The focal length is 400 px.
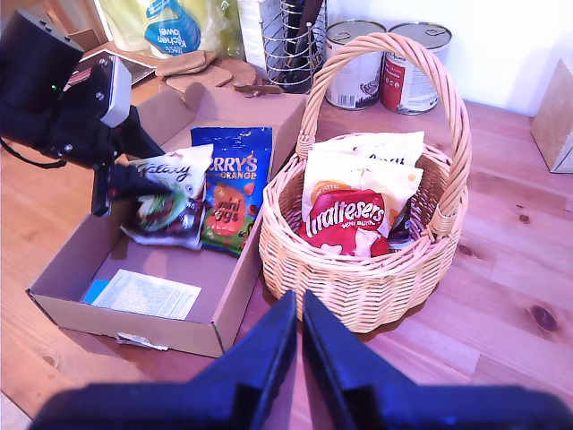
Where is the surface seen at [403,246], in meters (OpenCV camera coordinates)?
(0.125, 0.033, 0.457)

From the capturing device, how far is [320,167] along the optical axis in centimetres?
42.4

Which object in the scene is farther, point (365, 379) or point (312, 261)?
point (312, 261)

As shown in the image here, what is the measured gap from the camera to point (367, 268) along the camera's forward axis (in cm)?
33.1

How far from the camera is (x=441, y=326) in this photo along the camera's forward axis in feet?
1.39

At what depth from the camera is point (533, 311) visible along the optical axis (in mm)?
431

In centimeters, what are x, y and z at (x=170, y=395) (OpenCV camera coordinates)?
(-1.7, 2.4, 5.5)

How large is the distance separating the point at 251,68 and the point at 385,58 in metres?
0.26

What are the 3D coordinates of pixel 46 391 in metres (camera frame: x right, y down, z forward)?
(-0.241, 0.170, 0.397)

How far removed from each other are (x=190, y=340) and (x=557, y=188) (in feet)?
1.70

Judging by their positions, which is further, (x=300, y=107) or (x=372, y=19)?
(x=372, y=19)

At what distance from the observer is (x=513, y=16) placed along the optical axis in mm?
608

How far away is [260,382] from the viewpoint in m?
0.08

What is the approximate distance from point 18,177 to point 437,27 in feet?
2.32

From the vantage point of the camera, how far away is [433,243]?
13.77 inches

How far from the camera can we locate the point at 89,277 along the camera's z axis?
48.3cm

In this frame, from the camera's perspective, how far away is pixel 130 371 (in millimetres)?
406

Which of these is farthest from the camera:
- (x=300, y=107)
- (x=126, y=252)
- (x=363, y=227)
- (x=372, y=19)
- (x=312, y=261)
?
(x=372, y=19)

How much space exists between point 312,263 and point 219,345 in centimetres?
12.8

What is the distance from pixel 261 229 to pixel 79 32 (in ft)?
2.89

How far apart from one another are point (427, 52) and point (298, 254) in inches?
7.26

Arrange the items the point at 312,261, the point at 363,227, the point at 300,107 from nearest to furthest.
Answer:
the point at 312,261 < the point at 363,227 < the point at 300,107
